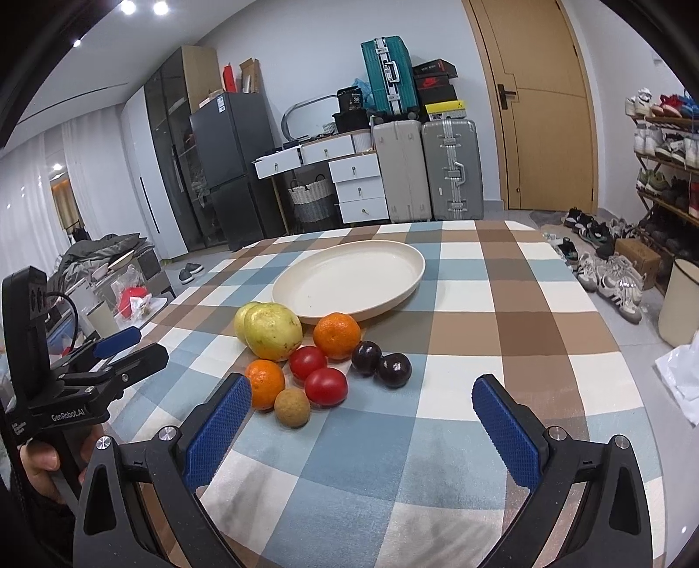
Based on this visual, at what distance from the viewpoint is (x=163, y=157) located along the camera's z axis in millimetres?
2144

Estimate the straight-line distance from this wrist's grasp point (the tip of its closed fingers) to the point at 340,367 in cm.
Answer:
13.1

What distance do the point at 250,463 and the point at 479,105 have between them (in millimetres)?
2593

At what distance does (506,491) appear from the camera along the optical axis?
0.401 ft

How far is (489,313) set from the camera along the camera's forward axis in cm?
27.6

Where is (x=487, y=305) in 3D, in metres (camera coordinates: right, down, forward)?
(0.145, 0.004, 0.290)

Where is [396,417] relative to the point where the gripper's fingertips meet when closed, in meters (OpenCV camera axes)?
(0.025, 0.053, 0.066)

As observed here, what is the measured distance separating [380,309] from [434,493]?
0.191 m

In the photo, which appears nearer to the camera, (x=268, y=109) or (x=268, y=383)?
(x=268, y=383)

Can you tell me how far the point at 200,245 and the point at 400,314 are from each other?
3330 millimetres

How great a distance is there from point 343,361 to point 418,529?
173 mm

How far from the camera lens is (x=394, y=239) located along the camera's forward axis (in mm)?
518

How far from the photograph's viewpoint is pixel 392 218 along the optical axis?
200.6cm

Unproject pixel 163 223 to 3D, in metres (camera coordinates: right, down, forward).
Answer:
(-2.631, -1.044, 2.710)

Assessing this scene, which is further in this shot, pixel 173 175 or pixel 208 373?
pixel 173 175

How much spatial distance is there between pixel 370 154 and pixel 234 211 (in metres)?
1.439

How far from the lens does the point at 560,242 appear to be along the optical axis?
108.6 centimetres

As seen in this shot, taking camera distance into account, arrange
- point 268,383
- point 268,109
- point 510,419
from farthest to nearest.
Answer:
point 268,109 > point 268,383 > point 510,419

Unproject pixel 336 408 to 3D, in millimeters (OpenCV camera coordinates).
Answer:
(-22, 89, 213)

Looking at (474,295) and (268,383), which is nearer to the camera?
(268,383)

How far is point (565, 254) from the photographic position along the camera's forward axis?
1.090 meters

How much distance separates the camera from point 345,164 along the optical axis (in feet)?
6.052

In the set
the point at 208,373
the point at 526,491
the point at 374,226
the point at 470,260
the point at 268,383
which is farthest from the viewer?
the point at 374,226

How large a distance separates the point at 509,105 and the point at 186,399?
8.881 ft

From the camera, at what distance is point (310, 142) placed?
1789 millimetres

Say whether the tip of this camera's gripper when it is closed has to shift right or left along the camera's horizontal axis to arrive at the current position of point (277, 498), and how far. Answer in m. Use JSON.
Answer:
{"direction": "left", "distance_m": 0.062}

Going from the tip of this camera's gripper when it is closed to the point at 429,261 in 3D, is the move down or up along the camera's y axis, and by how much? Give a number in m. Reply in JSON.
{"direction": "up", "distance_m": 0.102}
